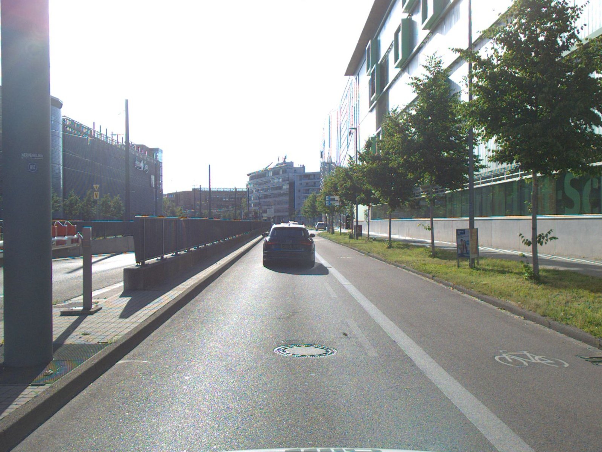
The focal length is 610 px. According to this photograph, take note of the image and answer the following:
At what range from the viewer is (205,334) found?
27.2 feet

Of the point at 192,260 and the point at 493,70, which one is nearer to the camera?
the point at 493,70

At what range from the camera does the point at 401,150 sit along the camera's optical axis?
22909 millimetres

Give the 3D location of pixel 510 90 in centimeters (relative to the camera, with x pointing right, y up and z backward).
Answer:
(492, 303, -1421)

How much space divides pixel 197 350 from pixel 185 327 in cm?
163

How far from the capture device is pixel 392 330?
344 inches

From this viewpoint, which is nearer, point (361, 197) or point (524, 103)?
point (524, 103)

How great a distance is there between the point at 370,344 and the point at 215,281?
26.9ft

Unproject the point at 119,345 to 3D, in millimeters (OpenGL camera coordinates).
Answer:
(-2067, -1297, -6923)

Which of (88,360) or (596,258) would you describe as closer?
(88,360)

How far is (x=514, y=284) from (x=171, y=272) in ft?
26.6

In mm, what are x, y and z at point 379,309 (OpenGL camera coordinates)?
(1395, -1414, -10864)

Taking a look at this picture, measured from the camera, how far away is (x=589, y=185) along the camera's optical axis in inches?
1319

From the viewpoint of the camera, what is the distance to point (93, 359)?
615cm

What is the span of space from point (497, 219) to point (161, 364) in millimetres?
27203

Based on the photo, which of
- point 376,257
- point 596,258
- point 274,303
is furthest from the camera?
point 376,257

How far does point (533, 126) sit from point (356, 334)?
7099 millimetres

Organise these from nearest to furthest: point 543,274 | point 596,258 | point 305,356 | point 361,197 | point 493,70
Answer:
point 305,356, point 493,70, point 543,274, point 596,258, point 361,197

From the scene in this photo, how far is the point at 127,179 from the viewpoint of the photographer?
43.8 meters

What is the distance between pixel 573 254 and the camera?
2201 cm

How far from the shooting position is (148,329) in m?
8.25

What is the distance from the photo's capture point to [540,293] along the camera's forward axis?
11450 mm

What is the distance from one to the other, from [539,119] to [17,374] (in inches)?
410
